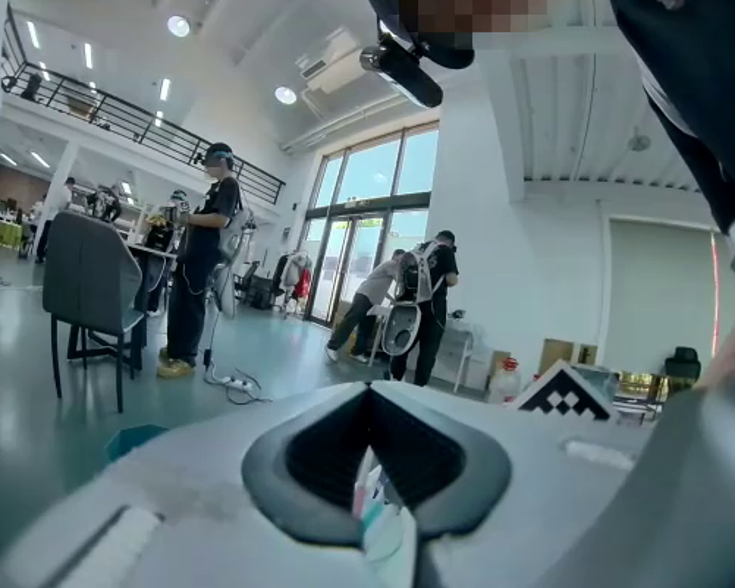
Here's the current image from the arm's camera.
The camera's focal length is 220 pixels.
- What depth does the camera see the spot at (446, 228) at in feet?
- 9.0ft
- What depth does the camera see the spot at (385, 94) at in feet?
- 10.4ft
- What depth does the camera see the spot at (367, 222) at in feet?
- 12.9ft
- What depth does the camera see the spot at (288, 386) at in feet?
- 5.1ft
- What depth does the camera see the spot at (219, 291) at in feet?
- 4.4ft
- What depth does the camera see the spot at (336, 359) at in feet?
- 8.1ft
